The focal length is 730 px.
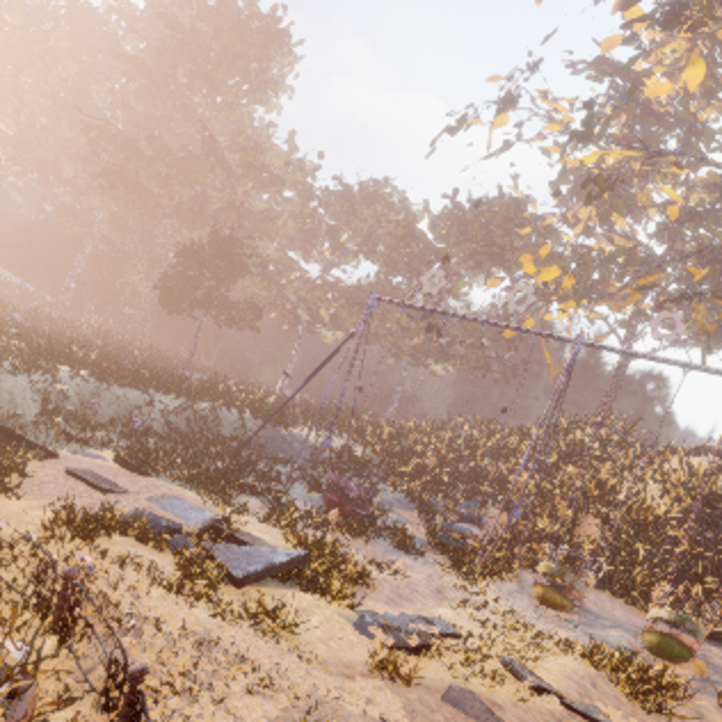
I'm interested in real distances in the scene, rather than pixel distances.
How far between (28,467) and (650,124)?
48.3 meters

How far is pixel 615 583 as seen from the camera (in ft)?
68.1

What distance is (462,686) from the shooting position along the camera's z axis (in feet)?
33.1

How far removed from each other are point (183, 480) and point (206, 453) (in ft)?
13.4

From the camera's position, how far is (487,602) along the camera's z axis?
15.2m

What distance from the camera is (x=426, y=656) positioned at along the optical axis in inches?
426

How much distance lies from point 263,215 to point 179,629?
5358 centimetres

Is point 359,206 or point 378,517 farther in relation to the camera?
point 359,206

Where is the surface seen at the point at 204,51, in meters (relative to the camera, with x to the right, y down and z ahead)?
(-11.67, -21.56, 55.60)

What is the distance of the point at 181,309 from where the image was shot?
47.1 m

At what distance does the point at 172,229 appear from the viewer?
60.9 meters

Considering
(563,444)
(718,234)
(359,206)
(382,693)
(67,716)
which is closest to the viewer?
(67,716)

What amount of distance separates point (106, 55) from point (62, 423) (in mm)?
63230

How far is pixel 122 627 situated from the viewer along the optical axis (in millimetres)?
7505

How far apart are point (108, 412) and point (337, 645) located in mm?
16027

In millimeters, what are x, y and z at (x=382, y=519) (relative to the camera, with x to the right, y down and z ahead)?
(560, 4838, 21613)

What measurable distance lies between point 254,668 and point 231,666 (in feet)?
0.88

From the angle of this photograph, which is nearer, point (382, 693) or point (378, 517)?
point (382, 693)

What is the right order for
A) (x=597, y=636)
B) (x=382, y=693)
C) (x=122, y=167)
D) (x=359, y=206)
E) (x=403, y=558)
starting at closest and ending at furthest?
1. (x=382, y=693)
2. (x=597, y=636)
3. (x=403, y=558)
4. (x=122, y=167)
5. (x=359, y=206)

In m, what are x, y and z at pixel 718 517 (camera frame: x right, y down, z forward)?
(10.08, 4.71, 22.19)

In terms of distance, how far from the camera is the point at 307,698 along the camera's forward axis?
291 inches

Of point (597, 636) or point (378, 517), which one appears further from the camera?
point (378, 517)

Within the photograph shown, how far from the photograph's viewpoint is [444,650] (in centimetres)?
1139
